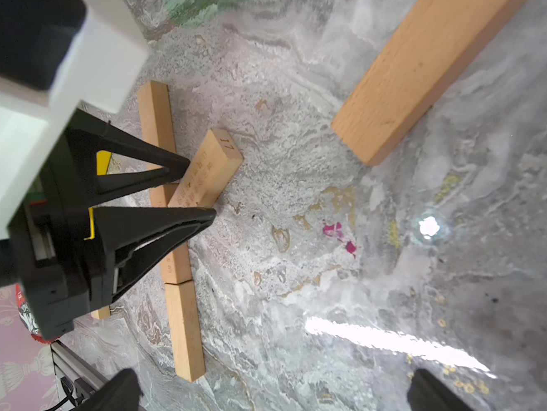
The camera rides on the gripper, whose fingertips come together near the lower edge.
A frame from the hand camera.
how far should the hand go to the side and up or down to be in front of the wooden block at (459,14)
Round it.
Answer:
Right by 6 centimetres; up by 10 centimetres.
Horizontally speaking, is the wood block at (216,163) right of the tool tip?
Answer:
No.
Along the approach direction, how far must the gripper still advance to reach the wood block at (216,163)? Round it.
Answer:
~11 centimetres.
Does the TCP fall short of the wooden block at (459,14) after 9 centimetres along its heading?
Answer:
No.
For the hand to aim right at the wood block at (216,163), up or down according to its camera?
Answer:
Up.
